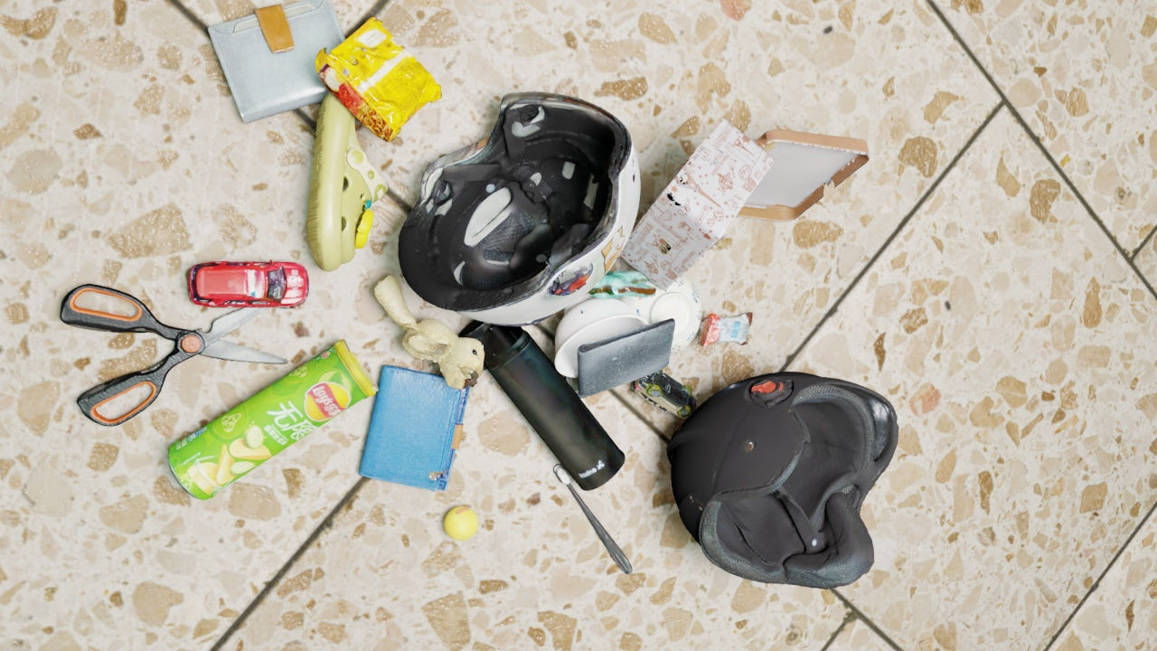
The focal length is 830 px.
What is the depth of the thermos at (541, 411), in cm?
98.7
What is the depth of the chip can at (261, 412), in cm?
89.6
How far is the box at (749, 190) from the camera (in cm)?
95.0
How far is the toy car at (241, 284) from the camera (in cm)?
87.9
